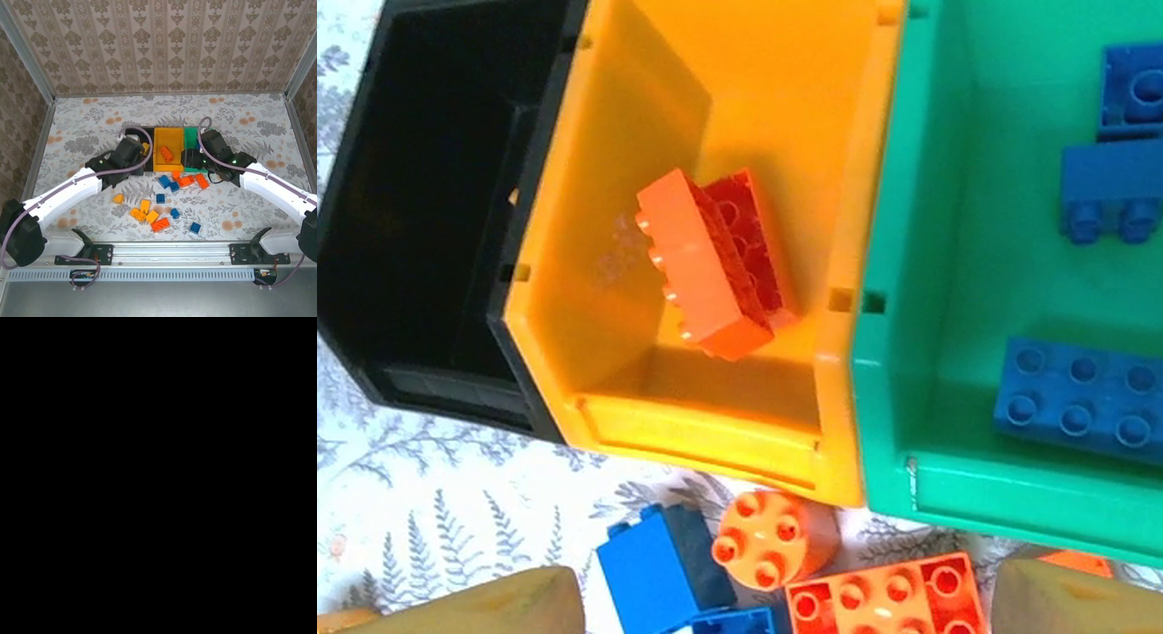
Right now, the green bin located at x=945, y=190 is 15.8 cm from the gripper tips.
